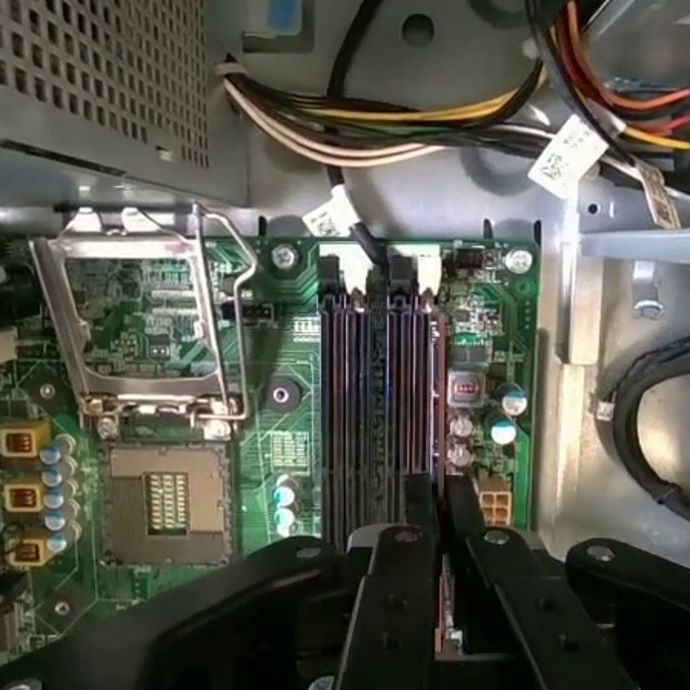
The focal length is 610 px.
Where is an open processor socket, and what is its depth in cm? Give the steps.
Pixel: (168, 490)
Endpoints: (168, 446), (168, 563)
Span in the image = 563 − 446 = 117 px
Actual span ≈ 4.0 cm
Distance from the camera = focal length × actual span ÷ span in the image = 610 × 4.0 ÷ 117 = 20.9 cm
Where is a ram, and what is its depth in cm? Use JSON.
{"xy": [437, 412], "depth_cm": 18.8}
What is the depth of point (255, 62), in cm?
18.8
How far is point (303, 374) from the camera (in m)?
0.193
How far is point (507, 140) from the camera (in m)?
0.182
